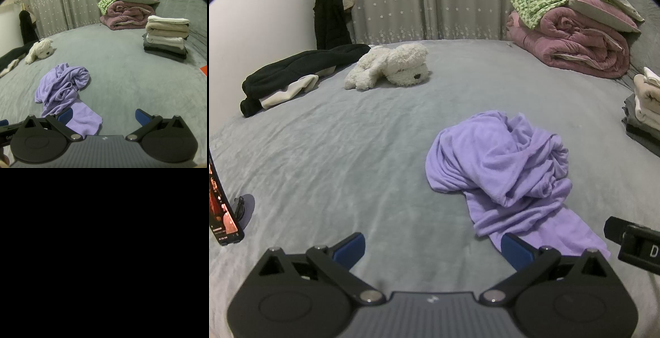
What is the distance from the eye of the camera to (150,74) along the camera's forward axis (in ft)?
0.923

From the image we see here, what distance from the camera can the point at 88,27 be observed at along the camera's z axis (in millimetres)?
1049

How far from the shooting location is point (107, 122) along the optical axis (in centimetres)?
18.8

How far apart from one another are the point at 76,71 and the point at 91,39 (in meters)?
0.457

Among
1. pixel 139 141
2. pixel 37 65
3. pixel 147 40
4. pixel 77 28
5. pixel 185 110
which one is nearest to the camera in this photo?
pixel 139 141

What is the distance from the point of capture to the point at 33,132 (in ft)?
0.162

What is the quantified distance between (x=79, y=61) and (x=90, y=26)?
3.432 feet

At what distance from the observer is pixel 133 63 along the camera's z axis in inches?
13.27

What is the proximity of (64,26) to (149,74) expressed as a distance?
2390 mm

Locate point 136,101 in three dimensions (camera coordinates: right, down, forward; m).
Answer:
(0.077, 0.037, 0.216)

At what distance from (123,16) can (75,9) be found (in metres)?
1.684

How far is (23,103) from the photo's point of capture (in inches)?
9.85

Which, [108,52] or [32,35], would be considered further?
[32,35]

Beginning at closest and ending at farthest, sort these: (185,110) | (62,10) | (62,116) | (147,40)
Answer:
(62,116), (185,110), (147,40), (62,10)

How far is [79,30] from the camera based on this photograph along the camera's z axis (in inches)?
40.20

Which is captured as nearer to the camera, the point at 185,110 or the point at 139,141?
the point at 139,141

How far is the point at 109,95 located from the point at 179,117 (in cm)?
18.2

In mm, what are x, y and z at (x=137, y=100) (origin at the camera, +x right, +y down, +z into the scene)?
(78, 36, 218)

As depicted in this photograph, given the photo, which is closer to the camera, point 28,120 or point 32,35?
point 28,120

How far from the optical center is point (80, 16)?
5.918ft

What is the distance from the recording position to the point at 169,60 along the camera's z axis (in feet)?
1.084

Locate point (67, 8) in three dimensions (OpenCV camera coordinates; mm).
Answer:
(-839, -1783, 1549)

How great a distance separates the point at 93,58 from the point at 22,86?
0.362 m
